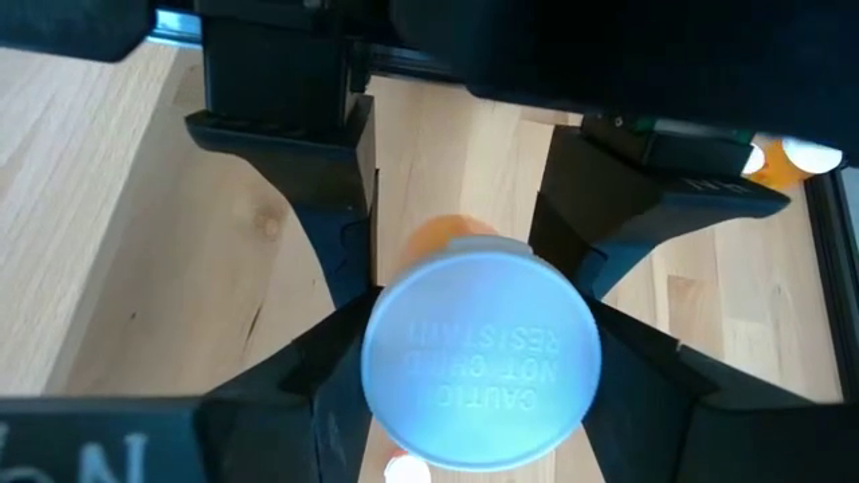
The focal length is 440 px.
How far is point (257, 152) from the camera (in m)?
0.08
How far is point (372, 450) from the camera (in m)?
0.31
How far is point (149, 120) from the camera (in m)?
0.22
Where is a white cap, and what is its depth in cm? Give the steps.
Location: (481, 356)
Edges: (388, 434), (571, 284)
Size in pixels = sqrt((571 - 388)^2 + (434 - 284)^2) = 237 px
True size ≈ 4.7 cm
Depth = focal length * true size / size in pixels = 440 * 4.7 / 237 = 8.7 cm
